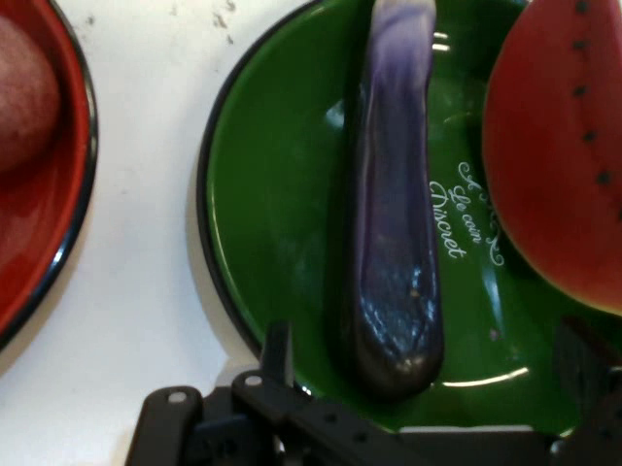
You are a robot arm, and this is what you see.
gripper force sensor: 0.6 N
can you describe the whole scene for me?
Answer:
a long purple eggplant and a piece of watermelon, which may be a toy, sit on a green plate with a dark rim and some white writing on it. to the left, part of a red dish with a dark rim holds a rounded reddish item, all on a white surface. the black gripper shows along the bottom edge.
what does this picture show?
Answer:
a close-up from a gripper camera of an eggplant and a watermelon piece on a green plate, with part of a red dish off to the left.
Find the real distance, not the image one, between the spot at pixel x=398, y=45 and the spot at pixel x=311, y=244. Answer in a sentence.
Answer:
I get 9.6 cm.
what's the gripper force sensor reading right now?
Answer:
0.6 N
